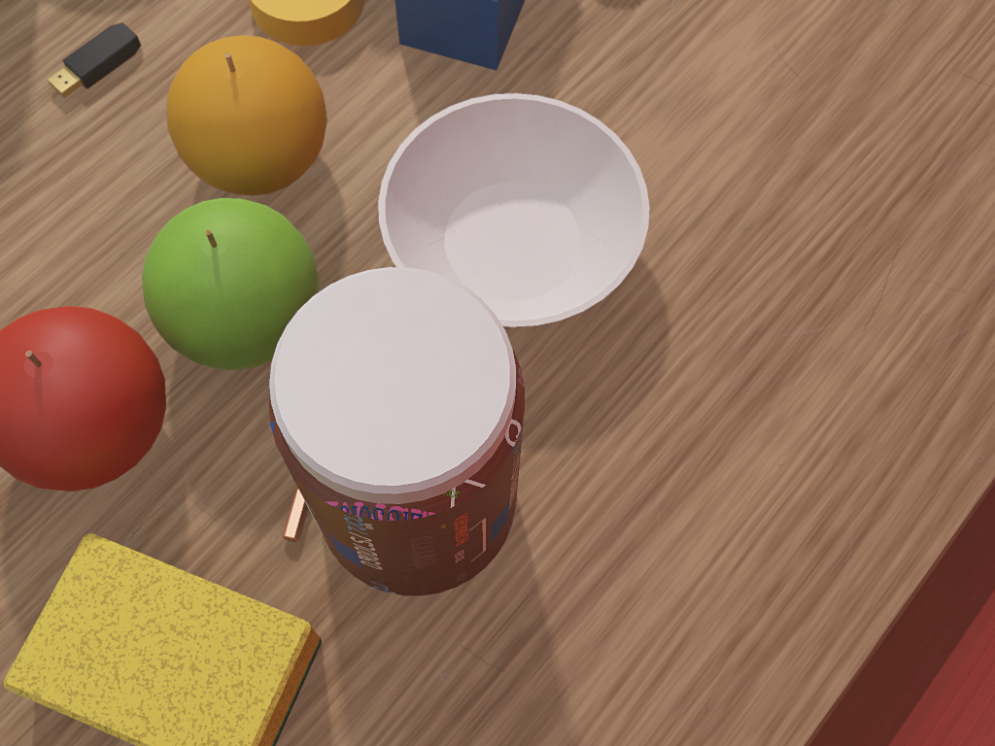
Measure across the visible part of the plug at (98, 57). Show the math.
Physical size ~ 4.9 cm
Opposite edges: (54, 89), (133, 32)
Size in pixels = sqrt((133 - 54)**2 + (89 - 32)**2) = 97 px
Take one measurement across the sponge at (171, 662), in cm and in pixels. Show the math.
Physical size ~ 10.4 cm
Opposite edges: (42, 609), (289, 711)
Size in pixels = sqrt((289 - 42)**2 + (711 - 609)**2) = 267 px
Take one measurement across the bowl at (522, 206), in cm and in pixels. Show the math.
Physical size ~ 12.2 cm
Opposite edges: (404, 141), (631, 267)
Size in pixels = sqrt((631 - 404)**2 + (267 - 141)**2) = 260 px
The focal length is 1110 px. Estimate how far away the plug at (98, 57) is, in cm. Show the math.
Distance from the camera = focal length * physical size / size in pixels = 1110 * 4.9 / 97 = 56.1 cm
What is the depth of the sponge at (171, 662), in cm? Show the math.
Distance from the camera = focal length * physical size / size in pixels = 1110 * 10.4 / 267 = 43.2 cm
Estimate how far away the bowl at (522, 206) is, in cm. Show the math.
Distance from the camera = focal length * physical size / size in pixels = 1110 * 12.2 / 260 = 52.1 cm
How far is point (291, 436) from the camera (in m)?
0.346
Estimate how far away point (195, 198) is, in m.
0.545
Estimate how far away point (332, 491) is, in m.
0.356
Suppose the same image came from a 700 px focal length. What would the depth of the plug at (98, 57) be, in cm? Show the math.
Distance from the camera = focal length * physical size / size in pixels = 700 * 4.9 / 97 = 35.4 cm
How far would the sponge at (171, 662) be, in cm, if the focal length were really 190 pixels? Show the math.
Distance from the camera = focal length * physical size / size in pixels = 190 * 10.4 / 267 = 7.4 cm
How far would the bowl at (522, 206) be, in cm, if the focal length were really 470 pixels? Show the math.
Distance from the camera = focal length * physical size / size in pixels = 470 * 12.2 / 260 = 22.1 cm
